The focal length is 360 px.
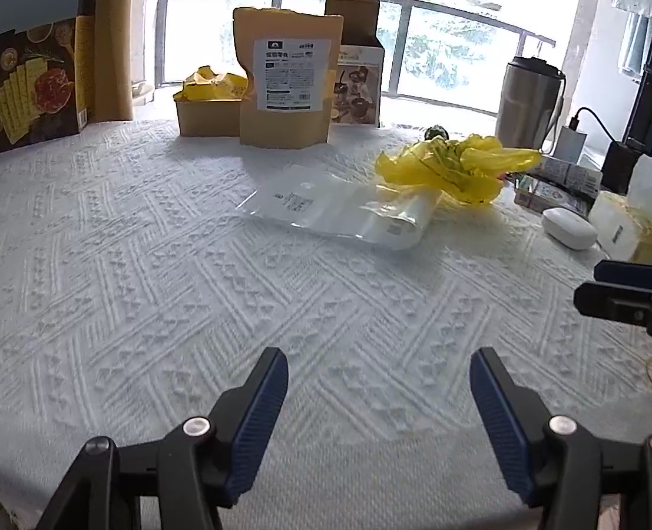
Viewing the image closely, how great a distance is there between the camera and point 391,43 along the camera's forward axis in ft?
6.08

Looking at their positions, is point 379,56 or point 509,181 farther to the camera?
point 379,56

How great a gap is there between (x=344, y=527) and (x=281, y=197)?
10.91 inches

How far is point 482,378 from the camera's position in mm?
100

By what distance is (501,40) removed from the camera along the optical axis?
5.817 feet

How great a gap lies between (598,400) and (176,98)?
58.8 cm

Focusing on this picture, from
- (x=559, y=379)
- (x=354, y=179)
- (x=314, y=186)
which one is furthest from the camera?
(x=354, y=179)

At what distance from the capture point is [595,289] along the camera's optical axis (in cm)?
14.4

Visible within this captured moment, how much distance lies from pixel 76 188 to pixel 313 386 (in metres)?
0.37

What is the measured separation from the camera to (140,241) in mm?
276

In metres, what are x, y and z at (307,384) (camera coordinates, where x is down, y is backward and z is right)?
(0.062, -0.183, -0.011)

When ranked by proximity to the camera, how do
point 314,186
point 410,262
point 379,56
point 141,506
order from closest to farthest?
1. point 141,506
2. point 410,262
3. point 314,186
4. point 379,56

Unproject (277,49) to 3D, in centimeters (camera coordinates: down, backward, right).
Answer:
(-26.7, -39.4, -6.9)

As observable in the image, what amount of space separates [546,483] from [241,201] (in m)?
0.33

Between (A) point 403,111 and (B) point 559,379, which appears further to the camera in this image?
(A) point 403,111

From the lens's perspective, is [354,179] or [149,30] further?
[149,30]

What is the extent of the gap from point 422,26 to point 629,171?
195.7 cm

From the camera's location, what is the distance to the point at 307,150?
45.7cm

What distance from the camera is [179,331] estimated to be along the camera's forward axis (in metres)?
0.20

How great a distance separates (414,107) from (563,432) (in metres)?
2.25

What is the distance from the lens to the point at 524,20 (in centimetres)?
167.6

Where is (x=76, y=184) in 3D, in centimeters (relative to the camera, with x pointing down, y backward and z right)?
(-9.4, -35.7, -30.9)

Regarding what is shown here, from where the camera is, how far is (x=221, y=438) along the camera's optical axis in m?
0.08
